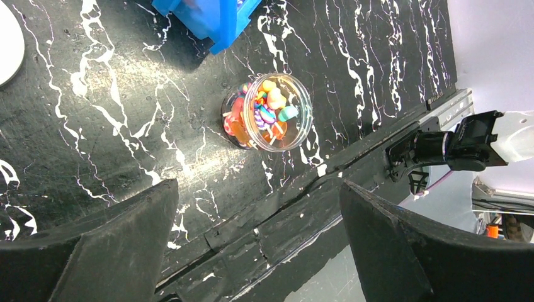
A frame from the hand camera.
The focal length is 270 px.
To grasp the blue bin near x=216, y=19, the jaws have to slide left.
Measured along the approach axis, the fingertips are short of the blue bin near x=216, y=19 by 16.6 centimetres.
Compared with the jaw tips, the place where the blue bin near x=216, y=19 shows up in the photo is higher.
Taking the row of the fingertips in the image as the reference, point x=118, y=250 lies below it.
